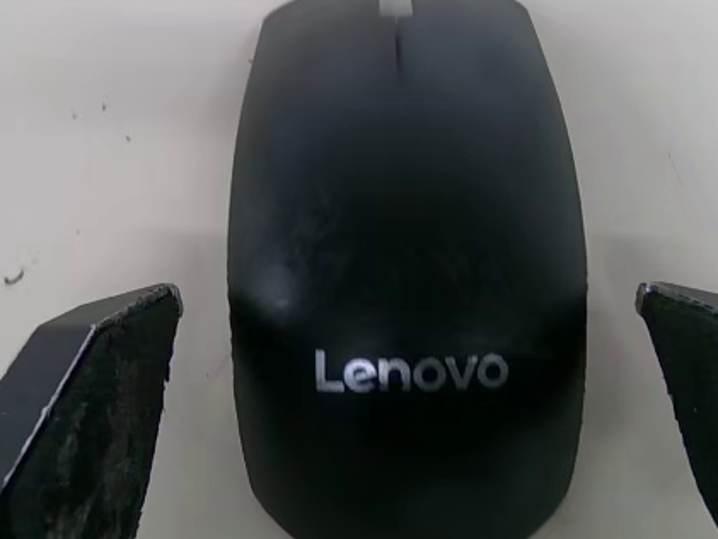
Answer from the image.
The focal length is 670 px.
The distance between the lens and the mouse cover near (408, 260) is 4 inches.
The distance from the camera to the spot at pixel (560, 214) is 4 inches.
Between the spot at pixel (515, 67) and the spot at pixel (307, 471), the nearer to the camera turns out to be the spot at pixel (307, 471).
